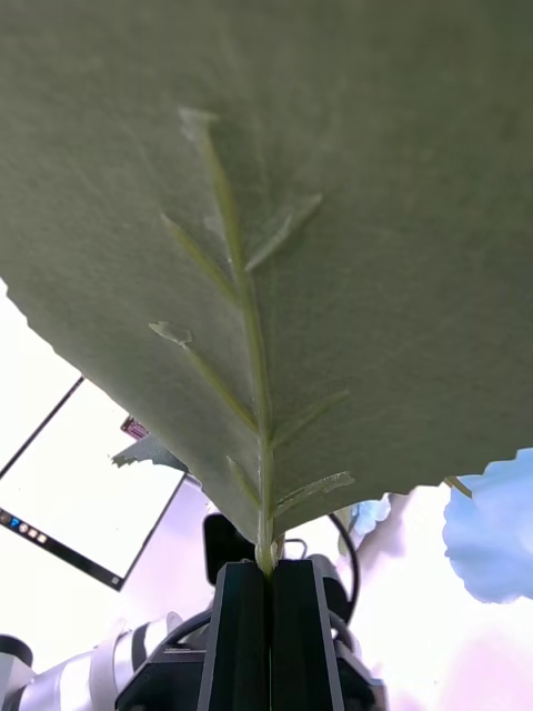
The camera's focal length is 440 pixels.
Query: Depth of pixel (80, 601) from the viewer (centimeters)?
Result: 167.3 cm
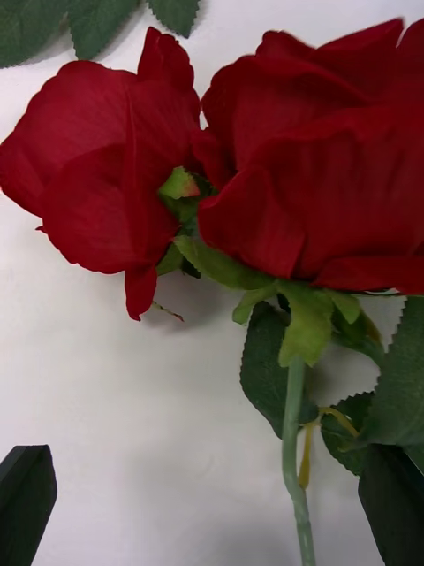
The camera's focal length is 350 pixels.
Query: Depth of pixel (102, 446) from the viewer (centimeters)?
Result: 15.4 cm
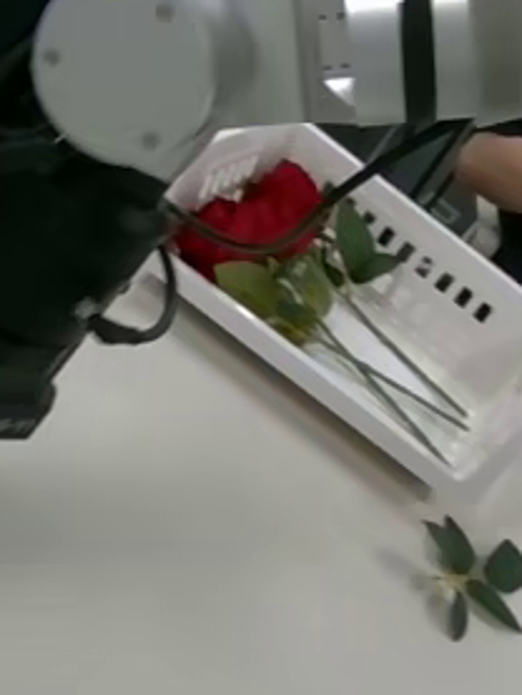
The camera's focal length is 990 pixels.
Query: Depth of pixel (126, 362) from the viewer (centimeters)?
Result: 74.8 cm
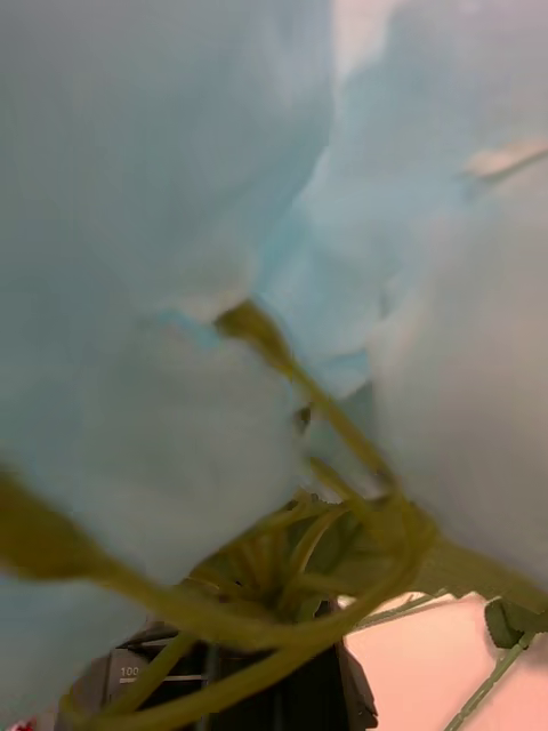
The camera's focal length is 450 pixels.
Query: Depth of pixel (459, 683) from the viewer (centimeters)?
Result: 34.1 cm
